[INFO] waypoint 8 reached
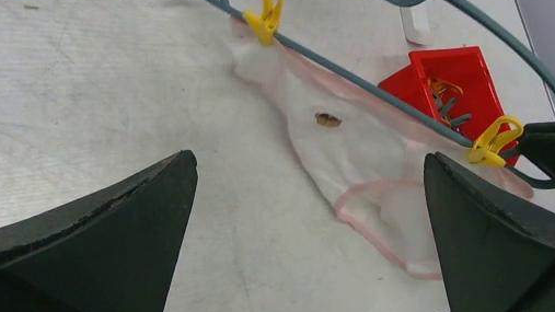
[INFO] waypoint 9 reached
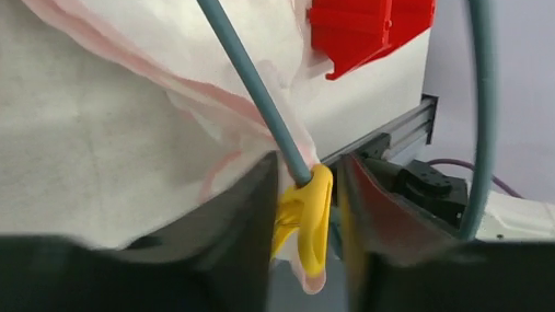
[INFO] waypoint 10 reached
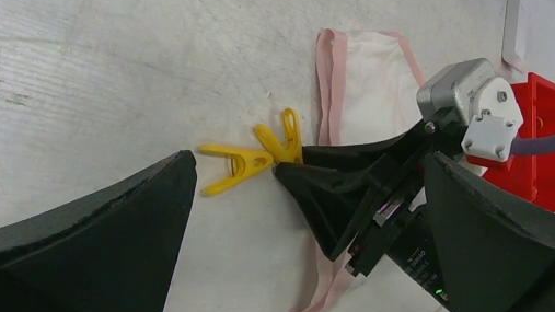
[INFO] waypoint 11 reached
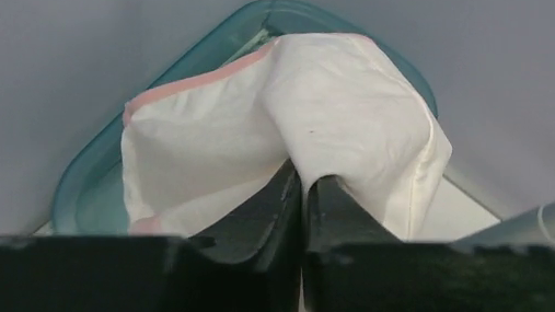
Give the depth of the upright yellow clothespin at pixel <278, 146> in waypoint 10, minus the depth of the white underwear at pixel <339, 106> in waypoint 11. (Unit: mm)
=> 183 mm
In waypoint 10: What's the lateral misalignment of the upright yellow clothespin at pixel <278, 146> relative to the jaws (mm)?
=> left 33 mm
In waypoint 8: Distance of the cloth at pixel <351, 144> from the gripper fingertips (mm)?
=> 221 mm
